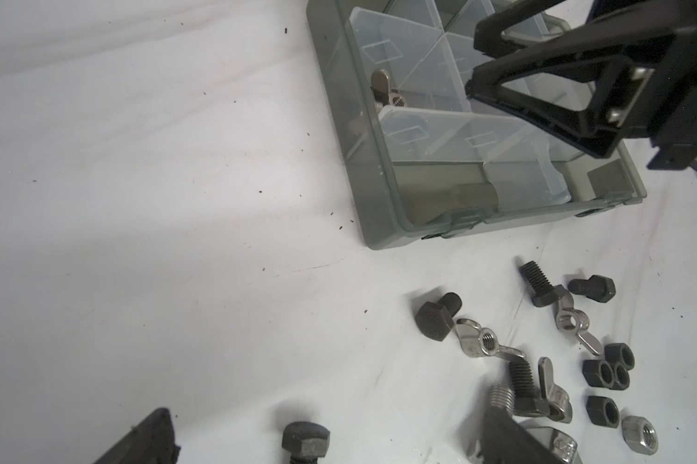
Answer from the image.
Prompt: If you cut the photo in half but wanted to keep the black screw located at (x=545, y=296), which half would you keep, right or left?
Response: Right

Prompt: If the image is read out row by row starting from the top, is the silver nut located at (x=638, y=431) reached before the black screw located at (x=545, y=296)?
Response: No

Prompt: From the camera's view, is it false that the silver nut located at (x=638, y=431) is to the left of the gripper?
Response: Yes

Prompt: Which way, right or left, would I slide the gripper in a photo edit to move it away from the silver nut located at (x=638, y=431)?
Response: Left

